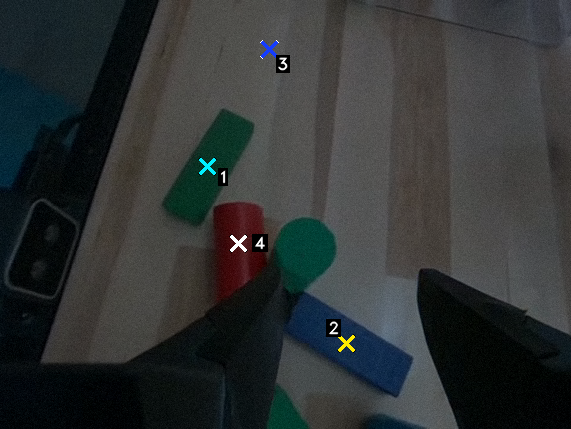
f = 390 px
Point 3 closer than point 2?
nope
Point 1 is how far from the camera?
It's 0.242 meters away.
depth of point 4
Approximately 0.215 meters.
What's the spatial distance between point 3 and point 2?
Around 0.216 meters, point to point.
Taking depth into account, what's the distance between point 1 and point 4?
Estimated: 0.057 meters.
